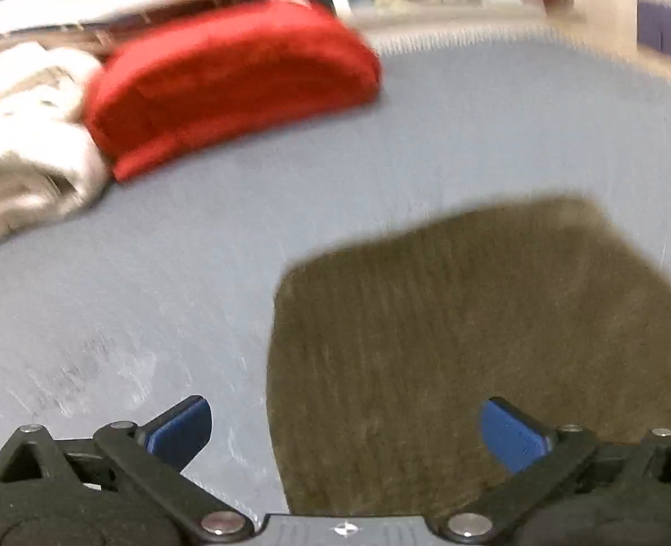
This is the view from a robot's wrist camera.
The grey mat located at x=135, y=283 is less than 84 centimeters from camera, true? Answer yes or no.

yes

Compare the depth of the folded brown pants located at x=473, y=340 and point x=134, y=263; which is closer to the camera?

the folded brown pants located at x=473, y=340

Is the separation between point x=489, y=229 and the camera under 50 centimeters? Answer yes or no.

yes

